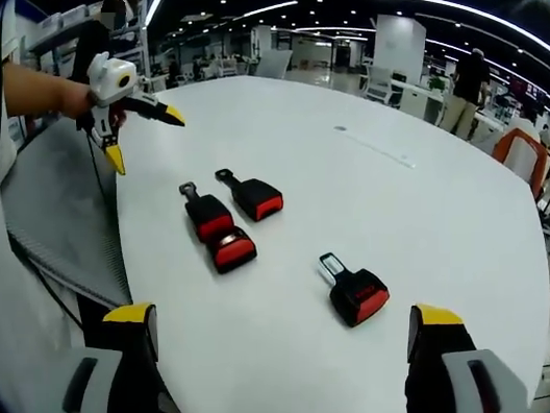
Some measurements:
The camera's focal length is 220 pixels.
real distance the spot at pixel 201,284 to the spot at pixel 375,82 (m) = 4.132
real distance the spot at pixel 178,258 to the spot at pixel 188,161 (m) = 0.288
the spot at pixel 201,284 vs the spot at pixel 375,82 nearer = spot at pixel 201,284
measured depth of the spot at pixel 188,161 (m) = 0.481
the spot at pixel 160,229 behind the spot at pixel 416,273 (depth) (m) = 0.056
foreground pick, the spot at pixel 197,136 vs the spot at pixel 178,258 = spot at pixel 178,258
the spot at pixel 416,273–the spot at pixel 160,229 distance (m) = 0.375
